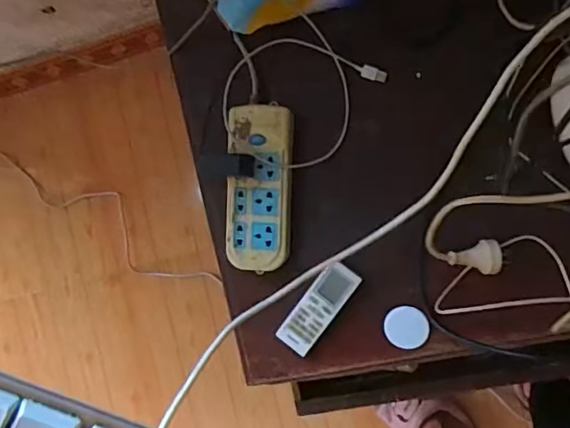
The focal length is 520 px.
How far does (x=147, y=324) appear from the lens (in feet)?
4.034

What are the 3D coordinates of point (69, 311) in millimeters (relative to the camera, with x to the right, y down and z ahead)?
(-522, 237, 1271)

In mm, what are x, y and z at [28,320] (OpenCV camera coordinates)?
(-637, 265, 1309)

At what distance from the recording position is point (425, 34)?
617 mm

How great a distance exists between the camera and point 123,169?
4.082 feet

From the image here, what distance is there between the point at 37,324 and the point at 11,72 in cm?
60.4

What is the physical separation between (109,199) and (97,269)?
0.173 metres

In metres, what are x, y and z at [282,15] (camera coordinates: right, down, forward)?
(-0.003, -0.229, 0.603)

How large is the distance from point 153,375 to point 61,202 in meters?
0.481

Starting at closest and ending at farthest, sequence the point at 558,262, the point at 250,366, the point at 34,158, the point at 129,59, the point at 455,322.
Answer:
1. the point at 558,262
2. the point at 455,322
3. the point at 250,366
4. the point at 129,59
5. the point at 34,158

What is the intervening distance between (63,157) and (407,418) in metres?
0.998

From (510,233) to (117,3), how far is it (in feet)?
2.745

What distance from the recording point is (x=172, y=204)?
4.081 ft

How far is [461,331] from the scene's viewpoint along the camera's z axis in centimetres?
60.9

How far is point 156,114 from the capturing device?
1223 mm

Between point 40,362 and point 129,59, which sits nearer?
point 129,59

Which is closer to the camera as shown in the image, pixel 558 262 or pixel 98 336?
pixel 558 262

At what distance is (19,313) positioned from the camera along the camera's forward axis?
1322mm

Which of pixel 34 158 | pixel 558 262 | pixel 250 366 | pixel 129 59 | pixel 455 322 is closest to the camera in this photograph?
pixel 558 262

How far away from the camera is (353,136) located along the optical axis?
0.628 m

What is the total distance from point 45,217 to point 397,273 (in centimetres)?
99.5

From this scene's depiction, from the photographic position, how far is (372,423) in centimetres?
113.6
